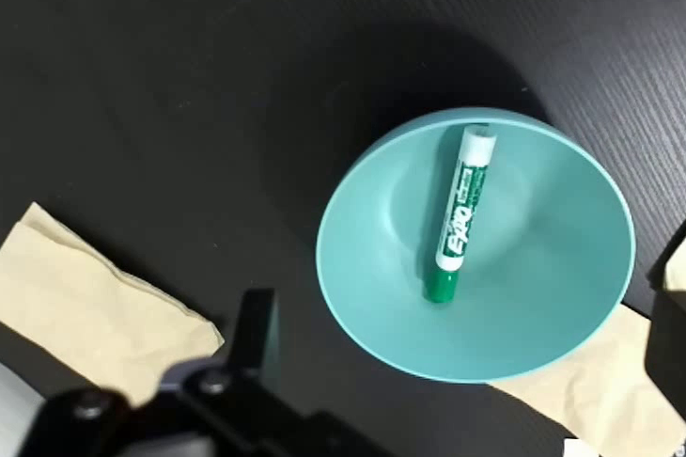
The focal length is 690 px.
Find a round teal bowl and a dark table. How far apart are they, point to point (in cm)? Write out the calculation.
Round teal bowl: at (552, 291), depth ≈ 43.4 cm
Dark table: at (148, 65), depth ≈ 40.3 cm
Offset in the image plane ≈ 28.0 cm
Depth offset = 43.4 - 40.3 = 3.1 cm
Straight-line distance = sqrt(offset in the image plane^2 + depth offset^2) = sqrt(28.0^2 + 3.1^2) = 28.2 cm
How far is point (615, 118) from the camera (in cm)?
40.4
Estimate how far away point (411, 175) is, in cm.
42.2
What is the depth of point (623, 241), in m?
0.386
